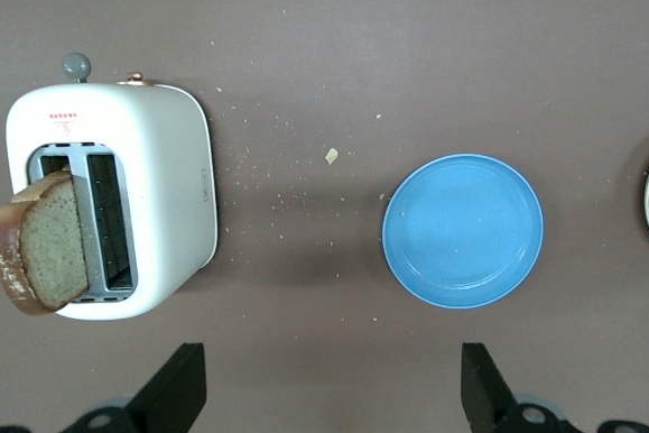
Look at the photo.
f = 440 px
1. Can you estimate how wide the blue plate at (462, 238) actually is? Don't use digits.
twenty centimetres
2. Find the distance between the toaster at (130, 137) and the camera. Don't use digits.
thirty-eight centimetres
